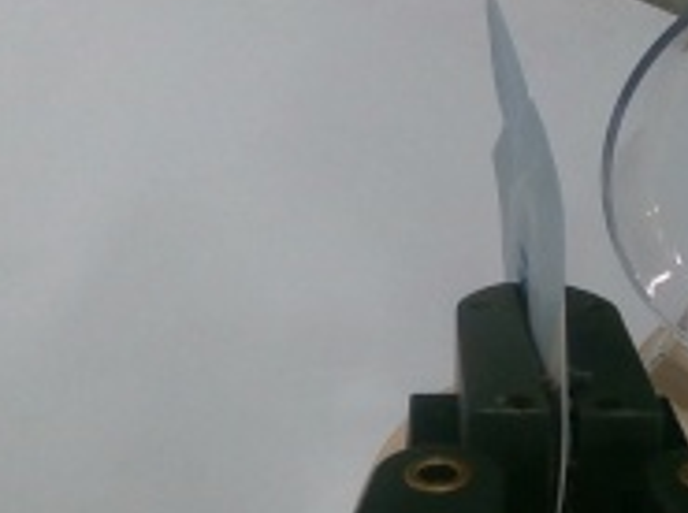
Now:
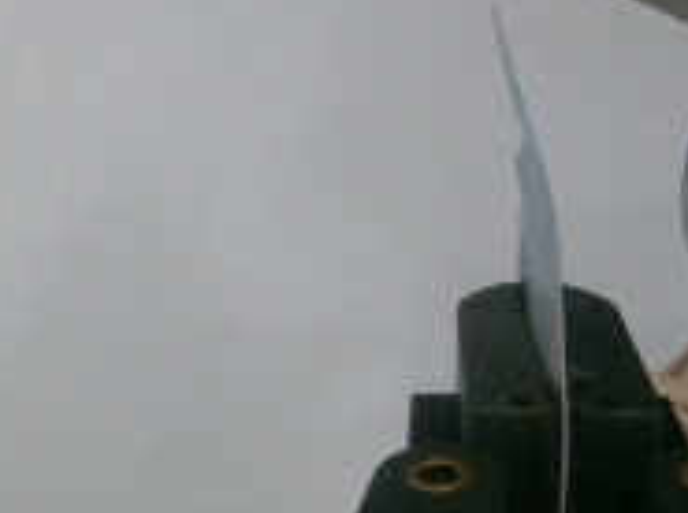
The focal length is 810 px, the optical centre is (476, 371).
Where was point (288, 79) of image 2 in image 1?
[268, 84]
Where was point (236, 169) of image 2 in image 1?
[214, 174]
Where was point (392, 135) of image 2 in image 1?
[370, 137]
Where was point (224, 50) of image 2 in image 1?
[206, 57]
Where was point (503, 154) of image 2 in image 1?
[483, 153]
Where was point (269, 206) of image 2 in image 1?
[246, 210]
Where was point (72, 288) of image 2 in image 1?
[51, 293]
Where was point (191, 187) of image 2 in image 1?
[170, 193]
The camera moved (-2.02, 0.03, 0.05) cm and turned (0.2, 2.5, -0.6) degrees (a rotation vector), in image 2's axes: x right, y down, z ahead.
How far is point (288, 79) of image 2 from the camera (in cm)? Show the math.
Same point in image 1: (268, 84)
Lens distortion: small
Corrected for the turn = (268, 84) rotated by (-0.2, -2.5, 0.6) degrees = (233, 81)
Disparity in x = 233 − 288 = -55 px
Pixels from centre = 233 − 476 = -243 px
Depth = (focal length × move right − pixels from centre × move ahead) / disparity = (810 × (-2.02) − (-243) × 0.05) / (-55) = (-1636.2 − (-12.15)) / (-55) = -1624.05 / (-55) = 29.5 cm
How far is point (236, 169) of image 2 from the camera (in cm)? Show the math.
Same point in image 1: (214, 174)
Lens distortion: small
Corrected for the turn = (214, 174) rotated by (-0.2, -2.5, 0.6) degrees = (177, 171)
Disparity in x = 177 − 236 = -59 px
Pixels from centre = 177 − 476 = -299 px
Depth = (focal length × move right − pixels from centre × move ahead) / disparity = (810 × (-2.02) − (-299) × 0.05) / (-59) = (-1636.2 − (-14.95)) / (-59) = -1621.25 / (-59) = 27.5 cm
